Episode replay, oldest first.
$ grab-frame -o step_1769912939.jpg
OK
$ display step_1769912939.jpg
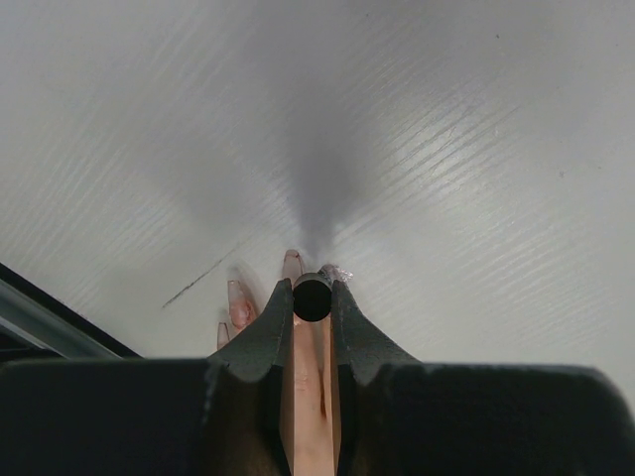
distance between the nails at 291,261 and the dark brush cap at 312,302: 1.1 inches
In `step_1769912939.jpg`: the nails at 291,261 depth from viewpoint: 6.7 inches
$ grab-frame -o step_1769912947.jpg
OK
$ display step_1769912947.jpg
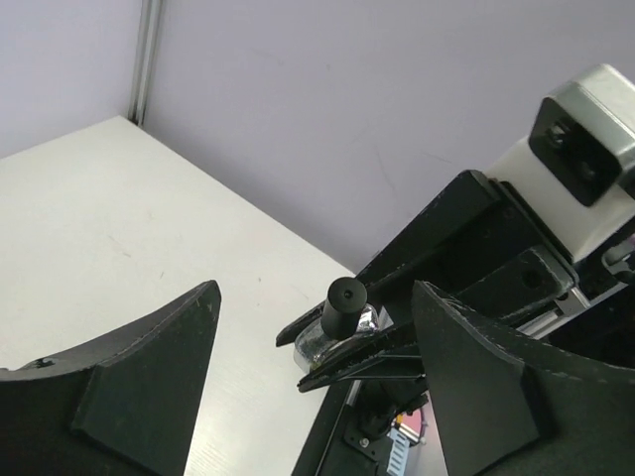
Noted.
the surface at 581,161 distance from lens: 6.0 inches
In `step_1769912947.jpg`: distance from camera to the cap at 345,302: 5.6 inches
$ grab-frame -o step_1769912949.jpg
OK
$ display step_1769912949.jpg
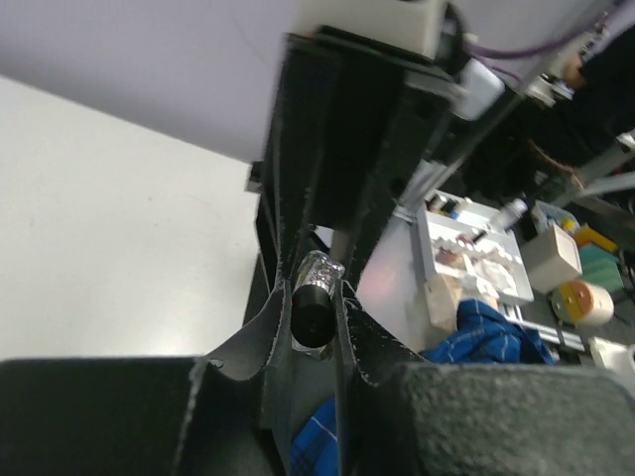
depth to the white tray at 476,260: 33.9 inches
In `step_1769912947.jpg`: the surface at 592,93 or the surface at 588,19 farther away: the surface at 588,19
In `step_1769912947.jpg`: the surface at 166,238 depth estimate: 28.4 inches
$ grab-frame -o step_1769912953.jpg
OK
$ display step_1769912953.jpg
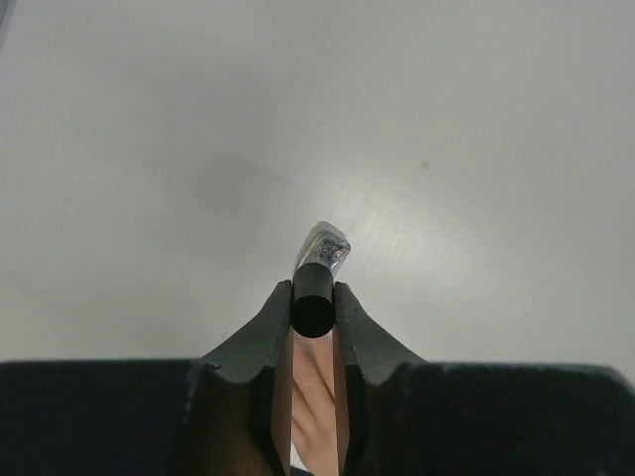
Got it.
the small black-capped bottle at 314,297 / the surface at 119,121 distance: 8.7 inches
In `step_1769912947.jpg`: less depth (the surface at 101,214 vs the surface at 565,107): the surface at 565,107
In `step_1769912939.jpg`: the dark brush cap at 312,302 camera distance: 5.8 inches
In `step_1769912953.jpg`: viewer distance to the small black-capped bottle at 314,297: 4.7 inches
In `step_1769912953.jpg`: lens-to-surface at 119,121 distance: 10.3 inches
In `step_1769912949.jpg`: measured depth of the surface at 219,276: 25.9 inches
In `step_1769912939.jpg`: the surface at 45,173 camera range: 6.3 inches
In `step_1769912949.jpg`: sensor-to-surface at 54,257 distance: 22.4 inches
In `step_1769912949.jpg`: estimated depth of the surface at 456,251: 33.8 inches
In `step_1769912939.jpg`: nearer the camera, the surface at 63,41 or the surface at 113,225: the surface at 63,41
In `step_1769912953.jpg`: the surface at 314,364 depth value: 11.2 inches
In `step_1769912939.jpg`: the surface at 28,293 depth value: 7.9 inches
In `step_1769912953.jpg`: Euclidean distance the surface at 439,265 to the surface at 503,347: 3.6 inches
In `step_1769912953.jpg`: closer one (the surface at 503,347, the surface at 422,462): the surface at 422,462
